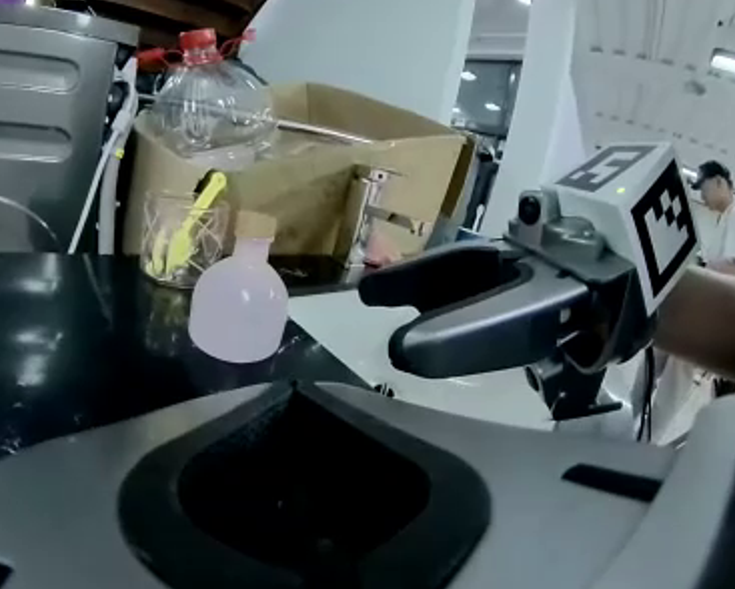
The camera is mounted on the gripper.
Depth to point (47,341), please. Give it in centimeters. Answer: Estimated at 13.8 cm.
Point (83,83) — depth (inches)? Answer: It's roughly 8.5 in from the lens.
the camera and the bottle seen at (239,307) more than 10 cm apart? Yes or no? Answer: Yes
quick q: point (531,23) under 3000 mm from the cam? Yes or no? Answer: Yes
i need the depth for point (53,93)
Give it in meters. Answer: Roughly 0.192 m from the viewpoint.
